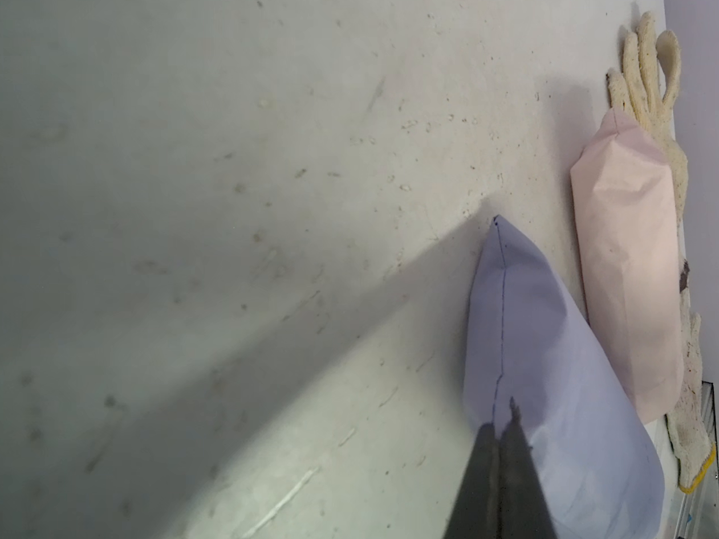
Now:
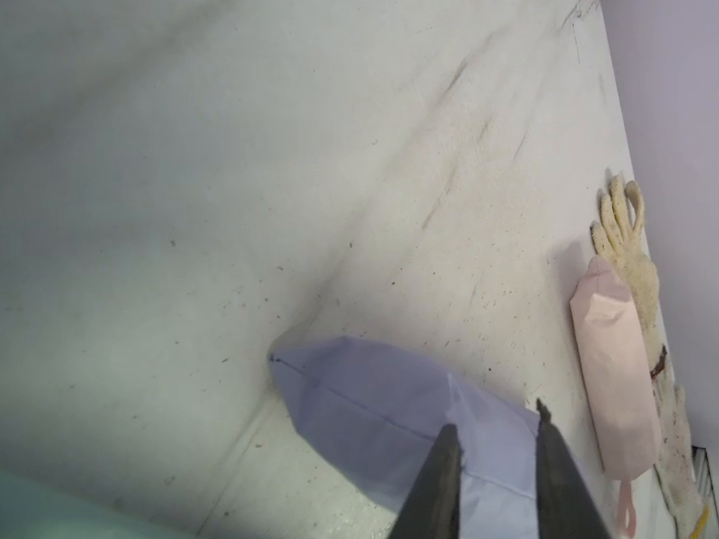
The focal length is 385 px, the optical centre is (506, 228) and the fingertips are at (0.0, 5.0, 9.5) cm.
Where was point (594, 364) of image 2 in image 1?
[602, 265]
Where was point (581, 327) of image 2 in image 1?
[586, 205]
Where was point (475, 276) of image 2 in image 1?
[382, 59]
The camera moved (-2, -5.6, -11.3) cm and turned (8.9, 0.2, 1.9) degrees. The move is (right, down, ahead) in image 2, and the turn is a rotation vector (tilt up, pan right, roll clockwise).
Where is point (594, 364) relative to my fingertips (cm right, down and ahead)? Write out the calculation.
Same point in image 1: (602, 265)
Lens distortion: small, but non-square pixels can throw off triangulation
Depth by eye ≈ 31.2 cm
Right of the camera ≈ 7.2 cm
Down from the camera ≈ 10.4 cm
Offset = (right, down, depth) - fingertips = (7.2, 10.4, 31.2) - (0.0, 5.0, 9.5) = (7.2, 5.4, 21.7) cm
Would closing now pinch that exact spot? no
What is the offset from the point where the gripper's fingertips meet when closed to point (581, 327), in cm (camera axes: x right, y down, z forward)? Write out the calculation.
Same point in image 1: (586, 205)
Lens distortion: small, but non-square pixels can throw off triangulation
Depth by eye ≈ 30.6 cm
Right of the camera ≈ 6.0 cm
Down from the camera ≈ 7.4 cm
Offset = (right, down, depth) - fingertips = (6.0, 7.4, 30.6) - (0.0, 5.0, 9.5) = (6.0, 2.4, 21.1) cm
Would closing now pinch that exact spot? no
